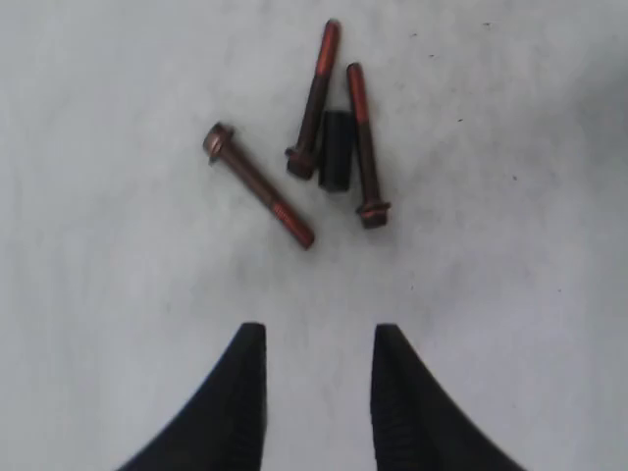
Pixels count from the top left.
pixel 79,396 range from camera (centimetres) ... 25.3
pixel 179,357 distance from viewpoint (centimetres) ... 25.6
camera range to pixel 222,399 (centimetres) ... 8.5
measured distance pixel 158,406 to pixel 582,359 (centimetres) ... 23.9
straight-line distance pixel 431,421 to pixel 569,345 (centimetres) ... 24.0
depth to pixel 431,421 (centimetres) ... 8.2
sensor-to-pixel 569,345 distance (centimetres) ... 28.2
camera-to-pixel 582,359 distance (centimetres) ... 28.4
